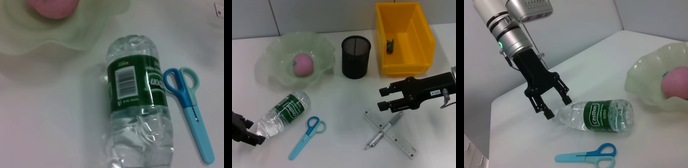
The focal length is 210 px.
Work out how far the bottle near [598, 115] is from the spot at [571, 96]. 21.1 cm
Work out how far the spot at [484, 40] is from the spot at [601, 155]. 58.4 cm
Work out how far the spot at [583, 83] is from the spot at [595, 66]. 9.7 cm
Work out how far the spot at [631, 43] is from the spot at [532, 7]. 44.8 cm
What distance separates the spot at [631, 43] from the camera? 74.1 cm
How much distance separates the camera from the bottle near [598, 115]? 39.2 cm
